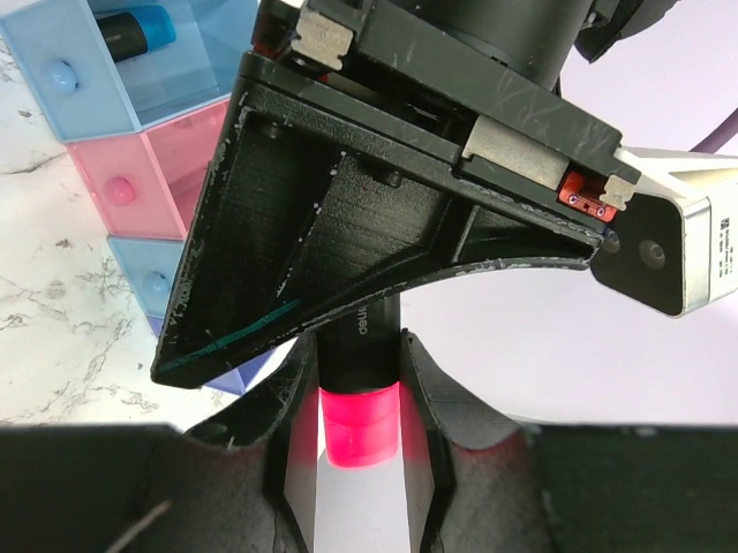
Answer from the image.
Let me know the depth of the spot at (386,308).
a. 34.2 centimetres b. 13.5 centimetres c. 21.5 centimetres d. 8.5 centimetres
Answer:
b
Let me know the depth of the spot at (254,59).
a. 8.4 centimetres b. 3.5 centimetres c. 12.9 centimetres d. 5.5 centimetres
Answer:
a
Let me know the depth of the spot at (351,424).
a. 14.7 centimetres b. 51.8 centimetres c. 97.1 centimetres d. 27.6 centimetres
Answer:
a
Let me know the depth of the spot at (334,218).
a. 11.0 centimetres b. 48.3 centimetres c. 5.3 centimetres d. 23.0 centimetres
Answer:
a
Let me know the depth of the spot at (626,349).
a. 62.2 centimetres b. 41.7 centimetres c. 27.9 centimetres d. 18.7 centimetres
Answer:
a
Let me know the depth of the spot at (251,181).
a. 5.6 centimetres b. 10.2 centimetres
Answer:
b
